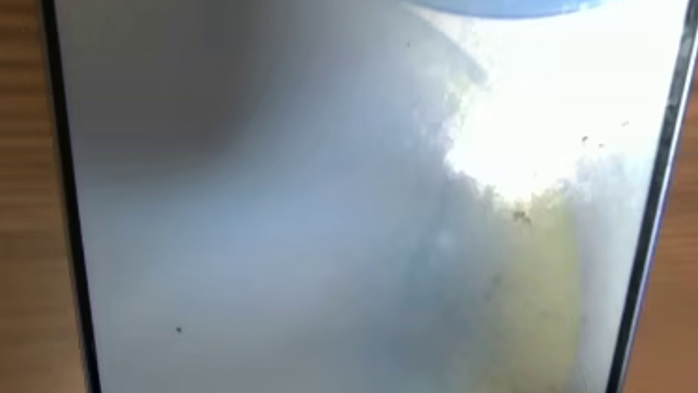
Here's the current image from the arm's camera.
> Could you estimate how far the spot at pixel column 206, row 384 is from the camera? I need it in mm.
81
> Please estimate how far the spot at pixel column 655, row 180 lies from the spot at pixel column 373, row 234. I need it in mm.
38
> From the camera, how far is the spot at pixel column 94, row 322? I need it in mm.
77
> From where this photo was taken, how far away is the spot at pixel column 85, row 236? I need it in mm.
74
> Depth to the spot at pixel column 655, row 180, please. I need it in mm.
81
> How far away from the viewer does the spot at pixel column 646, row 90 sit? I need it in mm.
78
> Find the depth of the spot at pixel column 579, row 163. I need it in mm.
79
